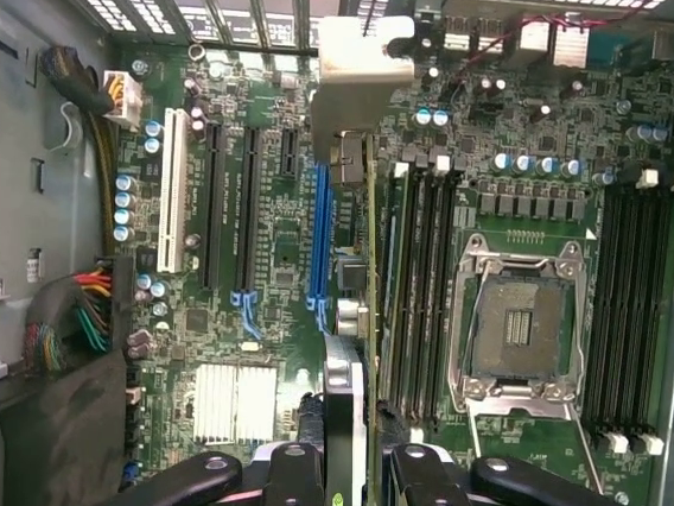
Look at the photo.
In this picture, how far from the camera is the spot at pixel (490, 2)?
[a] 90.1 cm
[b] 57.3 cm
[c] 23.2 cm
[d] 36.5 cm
c
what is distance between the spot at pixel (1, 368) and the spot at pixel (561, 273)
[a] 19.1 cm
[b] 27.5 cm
b
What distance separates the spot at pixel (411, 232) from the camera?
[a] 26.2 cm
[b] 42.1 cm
a
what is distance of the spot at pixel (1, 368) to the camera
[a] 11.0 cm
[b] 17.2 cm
b
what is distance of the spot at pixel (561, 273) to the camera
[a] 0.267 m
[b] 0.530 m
a
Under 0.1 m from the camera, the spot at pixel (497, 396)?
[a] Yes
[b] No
b
